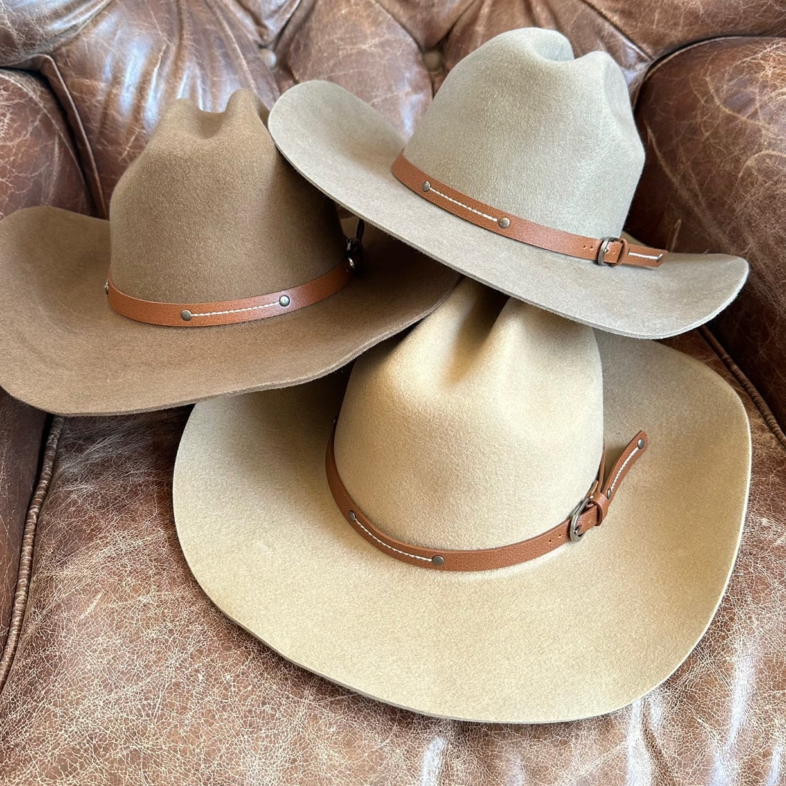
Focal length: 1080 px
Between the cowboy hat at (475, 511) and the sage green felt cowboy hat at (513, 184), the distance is 0.209 m.
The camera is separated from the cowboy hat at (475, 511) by 0.660 m.
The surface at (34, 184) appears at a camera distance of 0.819 m.
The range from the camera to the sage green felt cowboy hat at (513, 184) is 0.692 m.
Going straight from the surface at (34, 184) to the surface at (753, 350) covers 0.554 m.
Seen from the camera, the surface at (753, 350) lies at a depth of 0.802 m.
